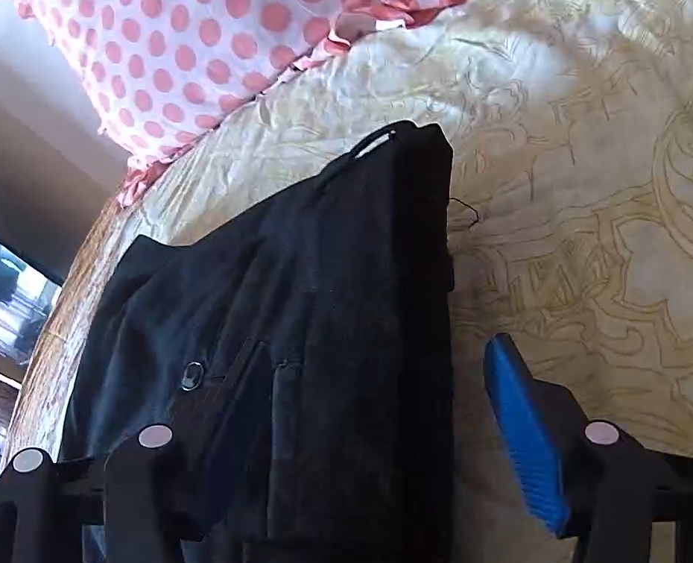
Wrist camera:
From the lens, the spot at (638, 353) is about 11.0 cm away.
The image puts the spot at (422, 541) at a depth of 10.7 cm.
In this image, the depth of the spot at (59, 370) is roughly 45.6 cm.
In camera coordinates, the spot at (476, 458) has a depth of 13.0 cm.
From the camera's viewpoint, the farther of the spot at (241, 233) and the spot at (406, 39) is the spot at (406, 39).
